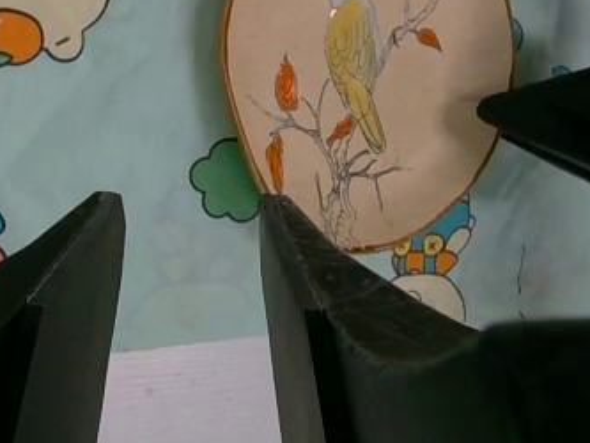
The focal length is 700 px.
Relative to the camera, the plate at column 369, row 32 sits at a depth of 37.1 centimetres.
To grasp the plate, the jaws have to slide right.
